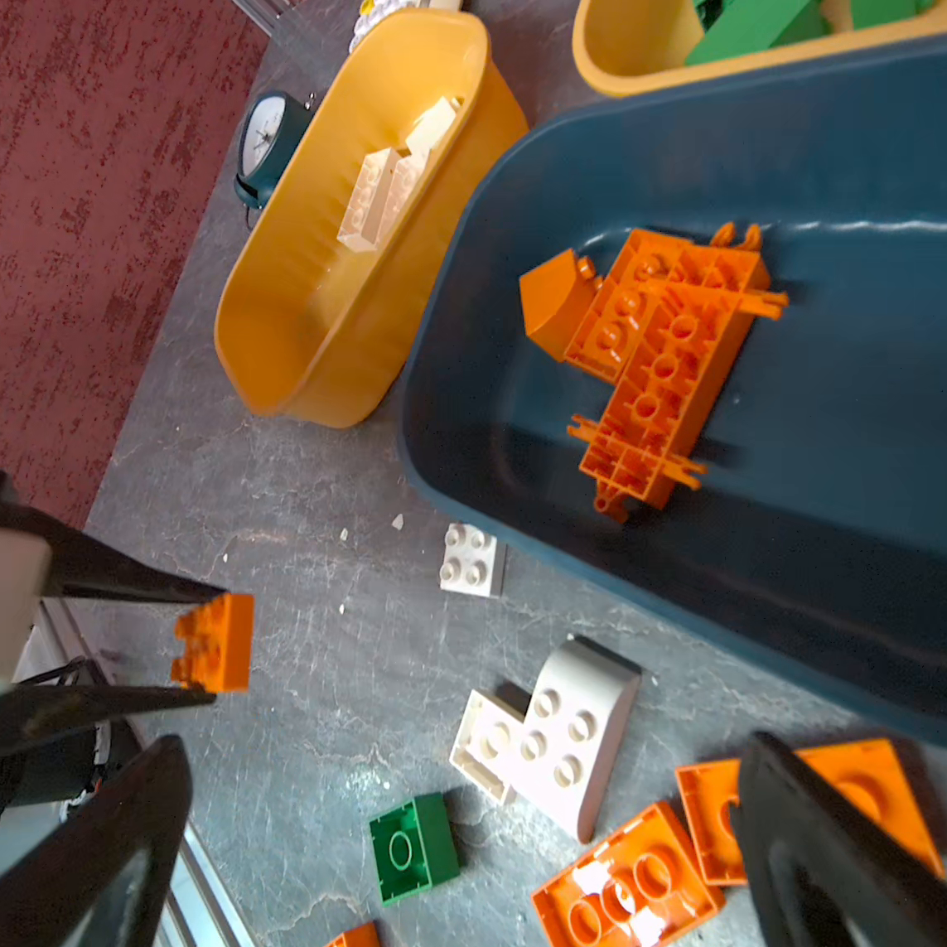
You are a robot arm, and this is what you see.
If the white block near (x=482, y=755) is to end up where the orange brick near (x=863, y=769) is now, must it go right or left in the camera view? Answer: Right.
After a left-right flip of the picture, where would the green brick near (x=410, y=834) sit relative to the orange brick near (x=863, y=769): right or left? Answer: Right.
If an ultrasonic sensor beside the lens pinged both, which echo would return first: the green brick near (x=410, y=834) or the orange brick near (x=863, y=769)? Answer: The orange brick.
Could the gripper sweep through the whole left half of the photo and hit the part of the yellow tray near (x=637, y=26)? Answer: No.
